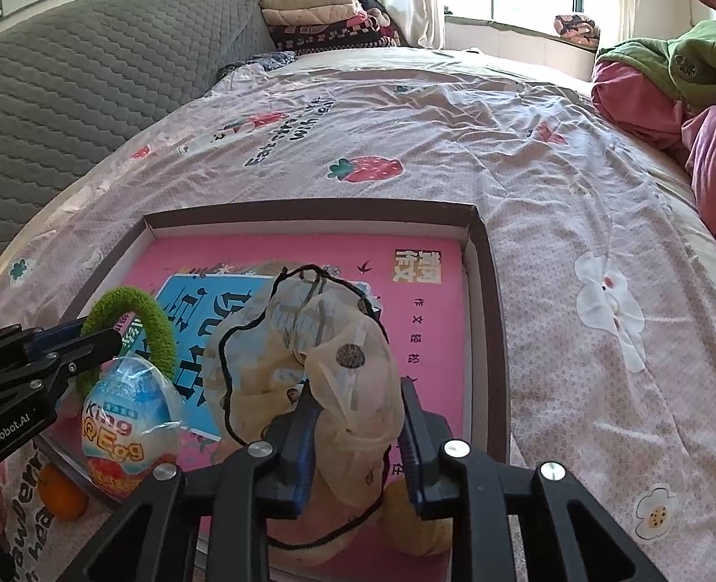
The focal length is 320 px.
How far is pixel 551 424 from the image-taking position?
0.417 ft

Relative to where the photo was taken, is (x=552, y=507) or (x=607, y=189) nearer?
(x=552, y=507)

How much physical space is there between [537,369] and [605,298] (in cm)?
8.4

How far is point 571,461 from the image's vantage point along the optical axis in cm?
11.1

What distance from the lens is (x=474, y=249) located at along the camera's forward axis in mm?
198

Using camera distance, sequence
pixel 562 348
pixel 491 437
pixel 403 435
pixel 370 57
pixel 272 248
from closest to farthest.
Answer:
pixel 403 435, pixel 491 437, pixel 562 348, pixel 272 248, pixel 370 57

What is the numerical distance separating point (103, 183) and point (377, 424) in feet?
1.979

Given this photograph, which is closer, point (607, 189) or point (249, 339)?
point (249, 339)

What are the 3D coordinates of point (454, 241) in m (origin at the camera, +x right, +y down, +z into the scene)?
(0.068, -0.035, 0.217)

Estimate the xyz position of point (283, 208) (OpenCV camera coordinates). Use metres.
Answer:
(-0.058, -0.064, 0.238)

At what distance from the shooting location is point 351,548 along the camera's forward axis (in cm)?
9.9

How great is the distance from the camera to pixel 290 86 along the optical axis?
606 millimetres

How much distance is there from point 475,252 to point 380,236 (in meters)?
0.070

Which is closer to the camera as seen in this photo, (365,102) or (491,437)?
(491,437)

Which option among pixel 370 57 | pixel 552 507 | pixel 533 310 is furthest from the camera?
pixel 370 57

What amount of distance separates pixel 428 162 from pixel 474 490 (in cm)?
32.4

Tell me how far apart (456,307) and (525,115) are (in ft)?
1.421

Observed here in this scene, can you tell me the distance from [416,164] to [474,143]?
97 mm

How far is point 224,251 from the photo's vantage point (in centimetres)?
24.5

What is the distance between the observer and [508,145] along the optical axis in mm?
337

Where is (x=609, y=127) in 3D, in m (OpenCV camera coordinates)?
(0.504, -0.339, 0.435)

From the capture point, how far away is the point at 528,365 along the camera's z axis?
6.03 inches

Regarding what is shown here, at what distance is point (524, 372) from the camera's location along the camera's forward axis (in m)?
0.151
